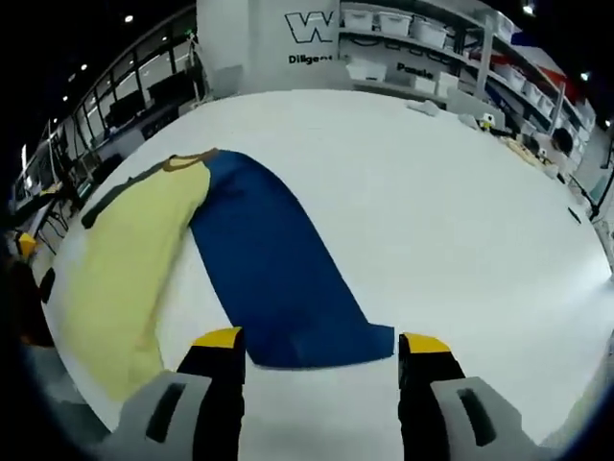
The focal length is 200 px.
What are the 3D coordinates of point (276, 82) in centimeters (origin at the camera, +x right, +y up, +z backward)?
(-50.9, 196.0, -190.7)

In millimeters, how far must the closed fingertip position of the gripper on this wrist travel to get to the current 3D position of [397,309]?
61

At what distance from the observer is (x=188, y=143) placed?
39.6 centimetres

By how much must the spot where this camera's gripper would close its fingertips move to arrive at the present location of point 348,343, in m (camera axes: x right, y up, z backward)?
(0.012, -0.021, -0.009)

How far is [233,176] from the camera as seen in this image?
258 millimetres

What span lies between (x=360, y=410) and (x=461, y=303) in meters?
0.133

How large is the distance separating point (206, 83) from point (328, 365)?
2.733 meters

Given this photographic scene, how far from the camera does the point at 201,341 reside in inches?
3.17

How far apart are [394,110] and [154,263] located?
73.3cm

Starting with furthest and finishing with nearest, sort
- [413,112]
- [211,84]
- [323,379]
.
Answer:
[211,84] > [413,112] > [323,379]

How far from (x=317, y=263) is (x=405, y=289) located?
0.273 ft

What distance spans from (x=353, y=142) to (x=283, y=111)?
11.37 inches

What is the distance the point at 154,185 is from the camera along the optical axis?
0.275m

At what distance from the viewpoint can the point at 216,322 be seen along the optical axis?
0.479 feet

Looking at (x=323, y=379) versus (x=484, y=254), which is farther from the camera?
(x=484, y=254)

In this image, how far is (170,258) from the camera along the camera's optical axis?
0.590 ft

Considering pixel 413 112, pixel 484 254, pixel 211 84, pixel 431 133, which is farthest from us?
pixel 211 84

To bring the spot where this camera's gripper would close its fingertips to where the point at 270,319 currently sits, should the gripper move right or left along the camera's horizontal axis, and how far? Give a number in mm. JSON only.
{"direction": "left", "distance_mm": 49}

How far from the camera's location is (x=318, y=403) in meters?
0.109

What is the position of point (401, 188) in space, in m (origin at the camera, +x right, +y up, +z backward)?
(0.115, 0.071, -0.257)

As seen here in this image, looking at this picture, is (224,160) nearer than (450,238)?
No

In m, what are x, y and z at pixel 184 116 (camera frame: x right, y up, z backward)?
(-0.617, 0.574, -0.657)

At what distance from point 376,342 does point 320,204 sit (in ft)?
0.525

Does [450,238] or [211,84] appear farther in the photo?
[211,84]

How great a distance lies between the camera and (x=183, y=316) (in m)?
0.146

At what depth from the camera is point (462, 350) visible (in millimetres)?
124

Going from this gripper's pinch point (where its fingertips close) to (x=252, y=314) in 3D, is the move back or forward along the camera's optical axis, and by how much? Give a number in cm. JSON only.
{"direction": "forward", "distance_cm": 2.2}
